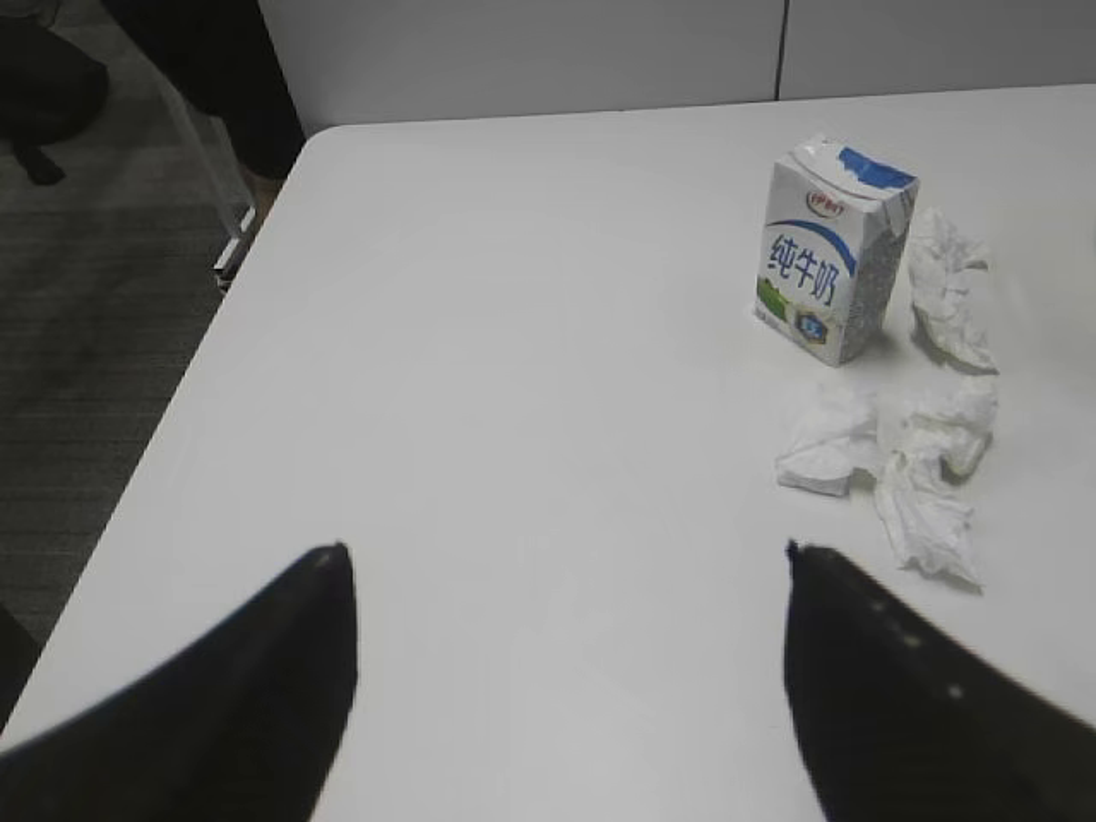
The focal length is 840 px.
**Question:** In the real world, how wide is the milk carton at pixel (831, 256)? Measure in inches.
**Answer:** About 3.0 in, judging by the image.

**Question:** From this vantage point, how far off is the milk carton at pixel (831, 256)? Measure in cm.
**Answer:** About 45.0 cm.

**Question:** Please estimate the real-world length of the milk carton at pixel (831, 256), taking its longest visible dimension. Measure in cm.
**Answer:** Probably 11.3 cm.

